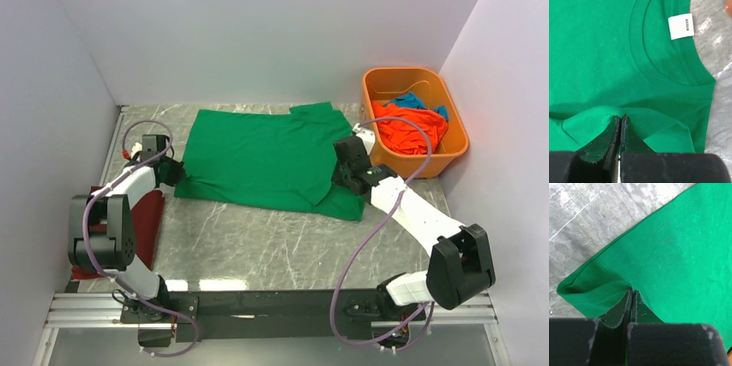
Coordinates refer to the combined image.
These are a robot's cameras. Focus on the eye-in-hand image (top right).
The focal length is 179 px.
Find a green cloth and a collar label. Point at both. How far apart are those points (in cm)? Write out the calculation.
Green cloth: pixel (569, 50), depth ≈ 28.0 cm
Collar label: pixel (681, 26), depth ≈ 24.1 cm
Difference across the image ≈ 16.5 cm
Depth difference = 28.0 − 24.1 = 3.9 cm
Total distance = √(difference across the image² + depth difference²) = √(16.5² + 3.9²) = 17.0 cm
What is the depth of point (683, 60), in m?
0.253
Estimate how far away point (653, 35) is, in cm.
25.6
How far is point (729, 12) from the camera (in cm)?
23.3
